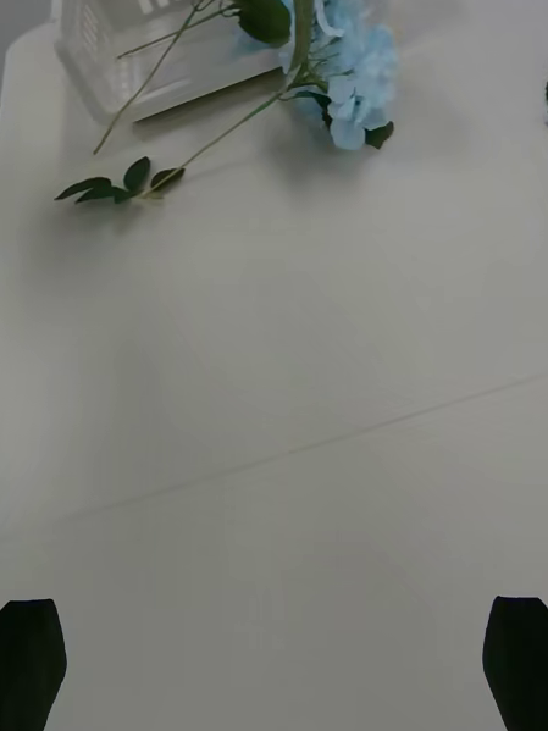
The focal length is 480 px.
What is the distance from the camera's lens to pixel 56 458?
15.89 inches

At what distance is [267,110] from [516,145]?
0.28 m

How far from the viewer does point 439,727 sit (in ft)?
0.85

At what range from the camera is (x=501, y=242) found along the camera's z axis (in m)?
0.40

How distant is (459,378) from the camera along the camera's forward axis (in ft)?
1.16

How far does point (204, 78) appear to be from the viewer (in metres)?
0.56

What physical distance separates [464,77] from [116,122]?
40.0 cm

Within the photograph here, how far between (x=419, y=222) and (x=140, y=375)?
0.924ft

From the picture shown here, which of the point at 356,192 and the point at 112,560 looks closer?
the point at 112,560

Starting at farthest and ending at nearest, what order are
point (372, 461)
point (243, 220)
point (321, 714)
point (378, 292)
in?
point (243, 220), point (378, 292), point (372, 461), point (321, 714)

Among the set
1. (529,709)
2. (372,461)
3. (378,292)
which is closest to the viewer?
(529,709)

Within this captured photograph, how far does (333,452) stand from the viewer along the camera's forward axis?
34.9cm

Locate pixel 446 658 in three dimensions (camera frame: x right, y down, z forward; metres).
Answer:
(0.100, 0.170, 0.274)

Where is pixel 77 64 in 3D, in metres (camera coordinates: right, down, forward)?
(-0.224, -0.344, 0.544)

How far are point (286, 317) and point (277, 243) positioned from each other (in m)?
0.09

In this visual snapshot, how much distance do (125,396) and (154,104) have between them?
373mm

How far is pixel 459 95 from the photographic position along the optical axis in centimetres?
49.6

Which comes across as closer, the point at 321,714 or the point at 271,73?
the point at 321,714

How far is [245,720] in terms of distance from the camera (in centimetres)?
28.2

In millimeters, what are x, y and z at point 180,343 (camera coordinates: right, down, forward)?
(-84, -20, 430)

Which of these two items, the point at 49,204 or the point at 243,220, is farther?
the point at 49,204

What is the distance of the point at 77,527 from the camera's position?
36.9 cm

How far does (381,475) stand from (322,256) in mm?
206
